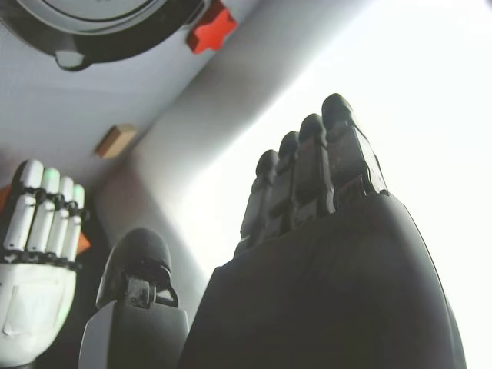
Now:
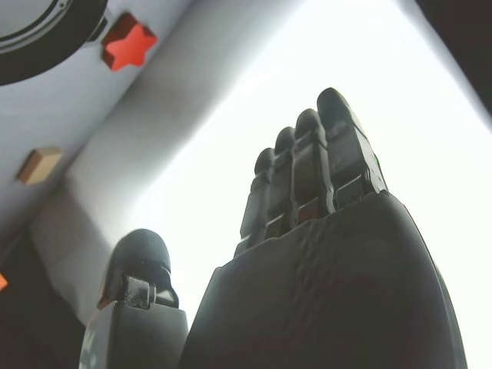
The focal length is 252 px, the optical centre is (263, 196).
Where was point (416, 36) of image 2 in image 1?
out of view
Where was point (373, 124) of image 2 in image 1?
[442, 116]
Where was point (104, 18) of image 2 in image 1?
[202, 2]
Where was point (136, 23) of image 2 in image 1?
[224, 8]
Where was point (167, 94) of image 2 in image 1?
[235, 79]
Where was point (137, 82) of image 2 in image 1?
[208, 66]
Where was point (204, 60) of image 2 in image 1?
[276, 46]
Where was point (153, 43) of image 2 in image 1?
[232, 28]
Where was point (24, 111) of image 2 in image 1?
[116, 87]
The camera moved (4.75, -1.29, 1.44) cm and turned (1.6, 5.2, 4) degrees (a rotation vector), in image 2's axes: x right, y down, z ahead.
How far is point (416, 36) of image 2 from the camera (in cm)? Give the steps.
Same point in image 1: out of view, so can't triangulate
Estimated depth ≈ 28.0 cm
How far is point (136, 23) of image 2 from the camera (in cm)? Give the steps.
Same point in image 1: (224, 8)
Lens distortion: small
Corrected for the turn = (224, 8) rotated by (-1.6, -5.2, -4) degrees = (188, 19)
Disparity in x = 188 − 136 = 52 px
Pixels from centre = 188 − 263 = -75 px
Depth = (focal length × move right − pixels from centre × move ahead) ÷ disparity = (252 × 4.75 − (-75) × 1.44) ÷ 52 = (1197 − (-108)) ÷ 52 = 1305 ÷ 52 = 25.1 cm
